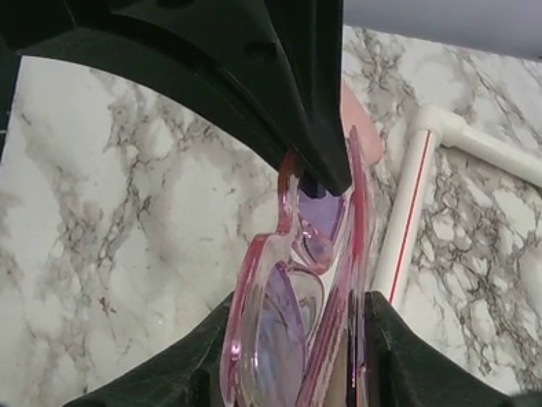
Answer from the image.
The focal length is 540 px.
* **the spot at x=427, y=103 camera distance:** 21.1 inches.
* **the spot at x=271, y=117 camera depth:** 6.4 inches.
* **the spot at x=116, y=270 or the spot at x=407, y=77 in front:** The spot at x=116, y=270.
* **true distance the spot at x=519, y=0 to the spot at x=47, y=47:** 28.7 inches.
